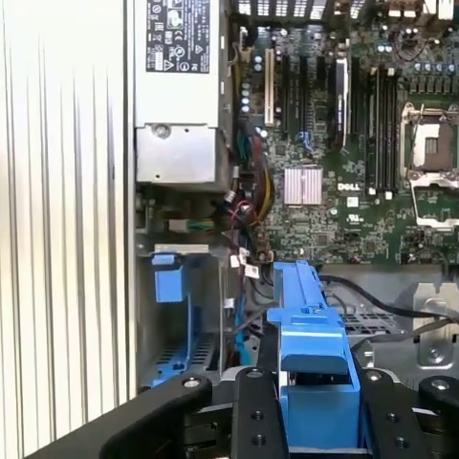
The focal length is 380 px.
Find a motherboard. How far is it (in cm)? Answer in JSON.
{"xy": [379, 120], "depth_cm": 45.4}
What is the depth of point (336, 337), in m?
0.12
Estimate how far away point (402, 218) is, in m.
0.47
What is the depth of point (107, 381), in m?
0.48
